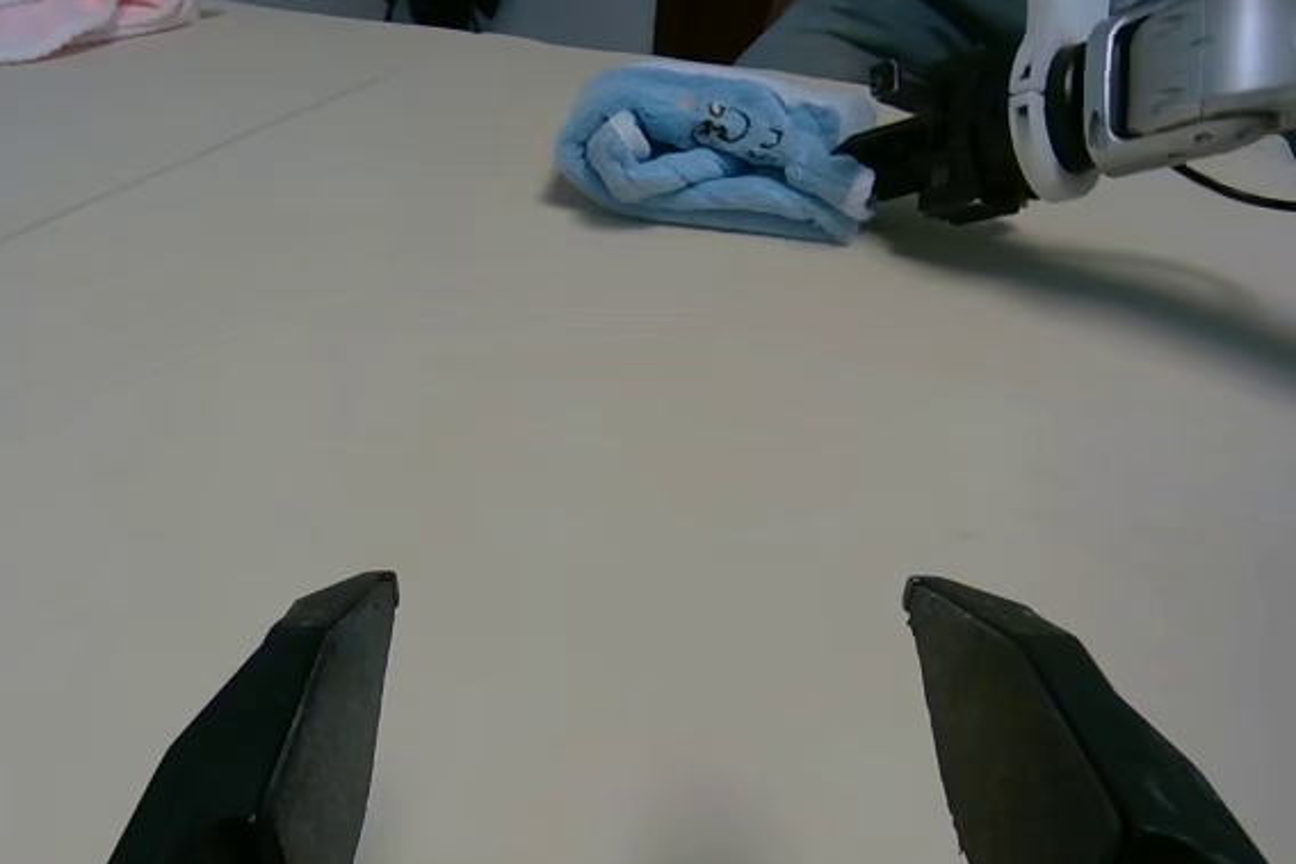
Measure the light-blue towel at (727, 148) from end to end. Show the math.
Real span ≈ 14.1 cm
Opposite edges: (564, 128), (861, 165)
Apparent span = √((861 - 564)² + (165 - 128)²) = 299 px
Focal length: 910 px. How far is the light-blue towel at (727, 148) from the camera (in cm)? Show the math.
Distance = focal length · real span / apparent span = 910 · 14.1 / 299 = 42.9 cm
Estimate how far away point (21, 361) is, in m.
0.34
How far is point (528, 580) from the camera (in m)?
0.26
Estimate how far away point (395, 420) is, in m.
0.31
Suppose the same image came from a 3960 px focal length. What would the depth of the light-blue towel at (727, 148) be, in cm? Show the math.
Distance = focal length · real span / apparent span = 3960 · 14.1 / 299 = 186.7 cm
